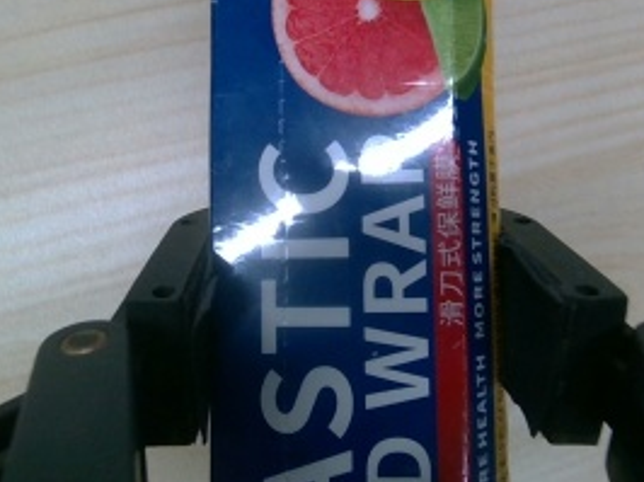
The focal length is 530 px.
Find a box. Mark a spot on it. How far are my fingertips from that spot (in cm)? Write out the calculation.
Where the fingertips would meet: pixel (342, 248), depth ≈ 11.4 cm
Box: pixel (359, 412), depth ≈ 8.0 cm
Forward = object depth − fingertip depth = 8.0 − 11.4 = -3.4 cm
Right of the fingertips ≈ 0.0 cm
Down from the fingertips ≈ 2.3 cm
Total distance = √(forward² + right² + down²) = √((-3.4)² + 0.0² + 2.3²) = 4.1 cm
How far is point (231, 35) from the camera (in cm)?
8.8
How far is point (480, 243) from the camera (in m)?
0.084
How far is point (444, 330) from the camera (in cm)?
8.2
